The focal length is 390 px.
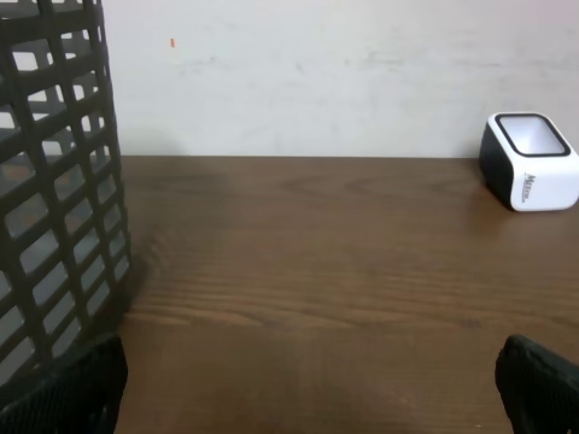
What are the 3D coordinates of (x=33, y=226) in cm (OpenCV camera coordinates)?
(-13.1, 0.5, 20.6)

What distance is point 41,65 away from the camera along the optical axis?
0.212 metres

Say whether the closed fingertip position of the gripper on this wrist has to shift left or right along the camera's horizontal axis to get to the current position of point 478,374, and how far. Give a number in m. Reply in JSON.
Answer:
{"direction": "right", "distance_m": 0.132}

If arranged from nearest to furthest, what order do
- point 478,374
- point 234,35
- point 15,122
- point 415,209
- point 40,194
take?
point 15,122 < point 40,194 < point 478,374 < point 415,209 < point 234,35

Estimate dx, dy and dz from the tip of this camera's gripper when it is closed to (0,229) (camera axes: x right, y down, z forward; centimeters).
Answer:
(-13.7, -2.8, 9.1)

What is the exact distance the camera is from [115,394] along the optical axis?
0.094 metres

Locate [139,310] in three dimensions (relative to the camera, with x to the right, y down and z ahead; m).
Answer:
(-0.129, 0.080, 0.343)

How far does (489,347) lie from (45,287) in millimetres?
304

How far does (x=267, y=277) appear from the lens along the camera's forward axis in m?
0.373

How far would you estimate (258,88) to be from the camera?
1.823 feet

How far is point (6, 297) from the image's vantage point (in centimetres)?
19.6

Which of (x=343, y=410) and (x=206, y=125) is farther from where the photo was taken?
(x=206, y=125)

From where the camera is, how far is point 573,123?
0.551 meters

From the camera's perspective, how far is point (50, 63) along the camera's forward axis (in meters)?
0.217

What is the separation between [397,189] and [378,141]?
0.107 meters

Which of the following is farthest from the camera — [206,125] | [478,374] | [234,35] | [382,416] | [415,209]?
[206,125]

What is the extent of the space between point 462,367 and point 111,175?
28.7cm

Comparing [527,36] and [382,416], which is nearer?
[382,416]

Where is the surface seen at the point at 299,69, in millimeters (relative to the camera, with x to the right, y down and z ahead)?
(15, -203, 538)

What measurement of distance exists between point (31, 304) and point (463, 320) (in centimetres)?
30.3

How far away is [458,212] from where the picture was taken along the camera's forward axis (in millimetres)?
459

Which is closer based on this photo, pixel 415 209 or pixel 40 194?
pixel 40 194

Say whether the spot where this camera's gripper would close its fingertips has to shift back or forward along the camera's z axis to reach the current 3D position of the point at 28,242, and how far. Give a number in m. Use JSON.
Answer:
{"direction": "forward", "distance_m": 0.109}

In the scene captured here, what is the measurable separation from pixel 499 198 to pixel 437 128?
0.148 meters

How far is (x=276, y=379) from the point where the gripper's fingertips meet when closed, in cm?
20.2

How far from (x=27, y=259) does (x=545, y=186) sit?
0.491m

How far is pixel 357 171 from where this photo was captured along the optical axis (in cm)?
56.2
